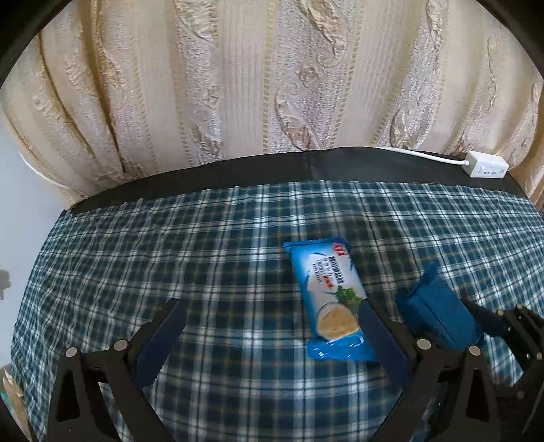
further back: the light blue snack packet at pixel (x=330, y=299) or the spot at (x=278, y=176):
The spot at (x=278, y=176)
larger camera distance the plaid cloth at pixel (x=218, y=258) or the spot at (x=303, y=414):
The plaid cloth at pixel (x=218, y=258)
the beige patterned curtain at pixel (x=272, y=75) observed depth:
19.6 centimeters
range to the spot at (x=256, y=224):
21.7 centimeters
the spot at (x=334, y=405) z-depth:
10.7 centimeters
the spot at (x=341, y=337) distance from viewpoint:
12.1 centimeters
